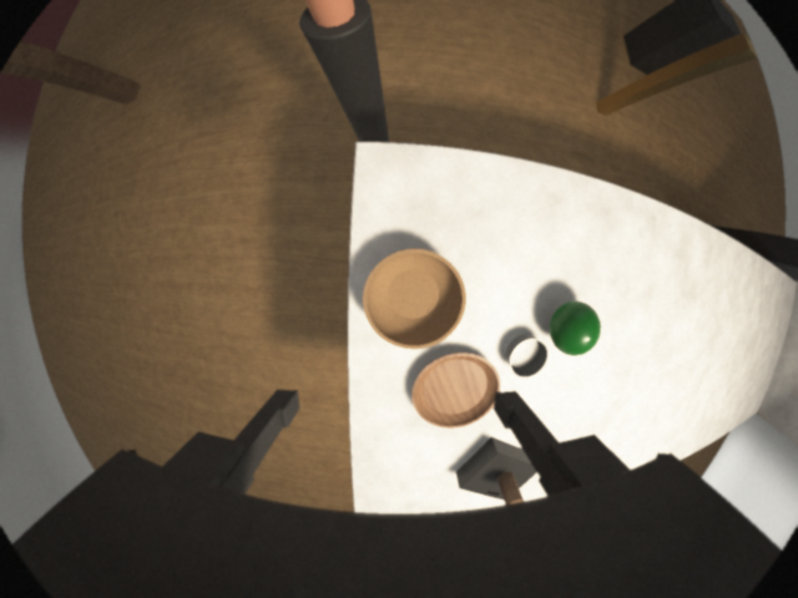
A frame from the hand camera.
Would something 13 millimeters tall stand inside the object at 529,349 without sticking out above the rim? Yep.
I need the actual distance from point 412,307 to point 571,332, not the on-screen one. About 183 millimeters.
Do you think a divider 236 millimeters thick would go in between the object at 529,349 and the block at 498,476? Nope.
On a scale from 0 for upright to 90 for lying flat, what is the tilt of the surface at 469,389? About 90 deg.
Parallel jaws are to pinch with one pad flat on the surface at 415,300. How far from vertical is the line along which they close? About 0 deg.
